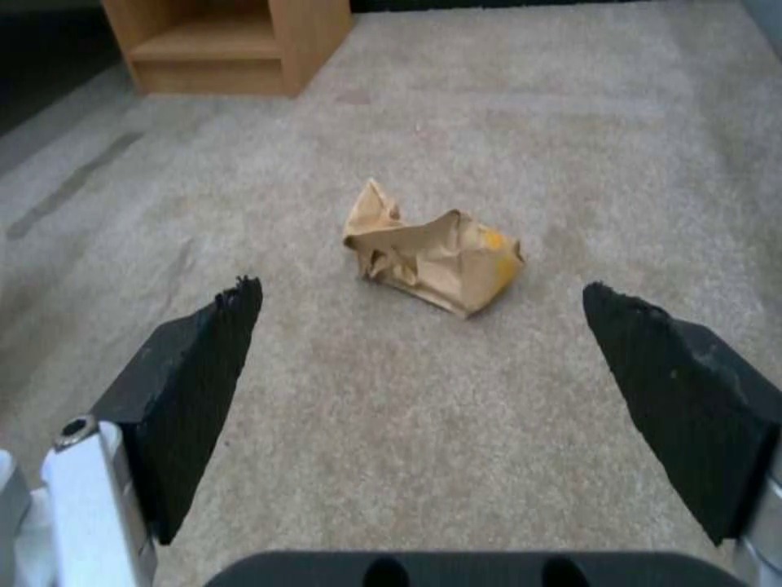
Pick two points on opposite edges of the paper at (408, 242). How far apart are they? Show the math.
Real size ~ 18.5 cm
Endpoints: (348, 218), (510, 283)
Size in pixels = sqrt((510 - 348)**2 + (283 - 218)**2) = 175 px
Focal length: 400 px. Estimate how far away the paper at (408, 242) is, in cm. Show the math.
Distance from the camera = focal length * real size / size in pixels = 400 * 18.5 / 175 = 42.3 cm
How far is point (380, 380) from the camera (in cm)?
38.6
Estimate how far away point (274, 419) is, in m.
0.377
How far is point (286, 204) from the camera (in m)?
0.575
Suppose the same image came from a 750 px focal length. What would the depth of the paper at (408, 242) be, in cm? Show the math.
Distance from the camera = focal length * real size / size in pixels = 750 * 18.5 / 175 = 79.3 cm
